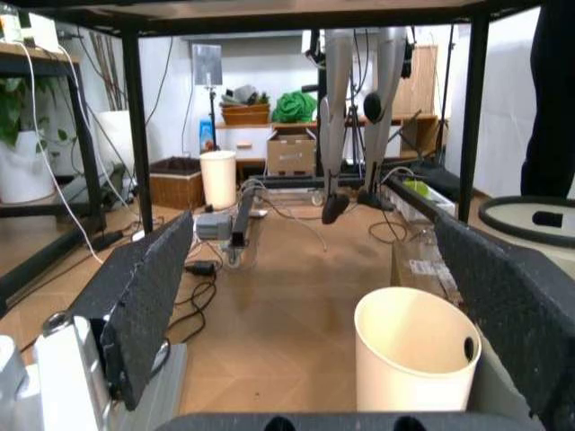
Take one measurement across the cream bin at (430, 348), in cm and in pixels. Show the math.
Real span ≈ 22.2 cm
Endpoints: (356, 349), (481, 348)
Span in pixels = √((481 - 356)² + (349 - 348)²) = 125 px
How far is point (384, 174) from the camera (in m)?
2.148
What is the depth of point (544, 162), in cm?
105.5
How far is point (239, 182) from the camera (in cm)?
255.4
